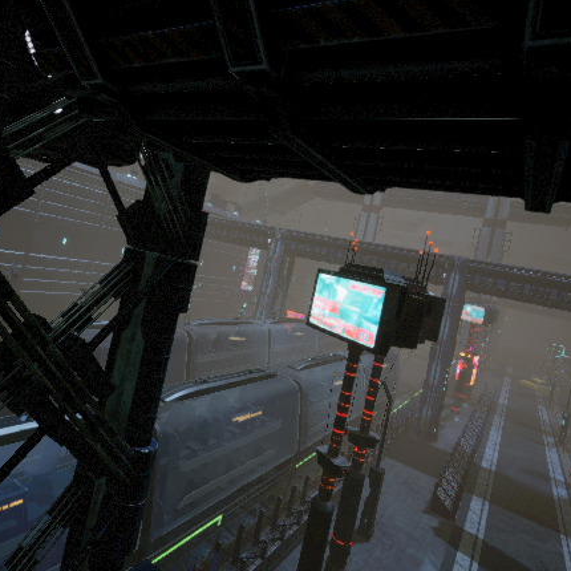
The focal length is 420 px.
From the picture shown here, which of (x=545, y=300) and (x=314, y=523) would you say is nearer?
(x=314, y=523)

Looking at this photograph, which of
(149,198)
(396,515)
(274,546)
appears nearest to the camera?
(149,198)

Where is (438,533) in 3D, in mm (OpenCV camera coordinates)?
(5997, 9818, 19118)

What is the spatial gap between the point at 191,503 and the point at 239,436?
267cm

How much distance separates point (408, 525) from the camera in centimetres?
1904

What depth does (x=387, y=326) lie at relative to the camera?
30.5 ft

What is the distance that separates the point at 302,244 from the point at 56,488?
88.4 feet

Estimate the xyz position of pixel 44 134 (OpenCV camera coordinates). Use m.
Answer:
(-2.60, -1.62, 4.16)

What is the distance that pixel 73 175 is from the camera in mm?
31698

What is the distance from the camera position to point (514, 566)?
60.1ft

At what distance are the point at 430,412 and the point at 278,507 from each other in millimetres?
17120

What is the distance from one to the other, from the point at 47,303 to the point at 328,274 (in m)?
29.3

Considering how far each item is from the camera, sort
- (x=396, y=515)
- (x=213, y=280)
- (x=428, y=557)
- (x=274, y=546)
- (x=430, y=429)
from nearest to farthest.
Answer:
(x=274, y=546) → (x=428, y=557) → (x=396, y=515) → (x=430, y=429) → (x=213, y=280)

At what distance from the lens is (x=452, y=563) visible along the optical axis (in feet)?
56.7

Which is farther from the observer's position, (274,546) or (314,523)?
(274,546)

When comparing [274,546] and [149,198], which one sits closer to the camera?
[149,198]

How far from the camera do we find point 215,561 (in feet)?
41.2

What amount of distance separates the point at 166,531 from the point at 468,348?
3129 cm

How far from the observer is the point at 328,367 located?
84.6ft

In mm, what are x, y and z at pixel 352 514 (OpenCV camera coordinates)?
(1762, 6290, 12882)

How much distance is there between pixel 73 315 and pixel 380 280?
649cm

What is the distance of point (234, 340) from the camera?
982 inches

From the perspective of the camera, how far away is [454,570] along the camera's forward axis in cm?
1693
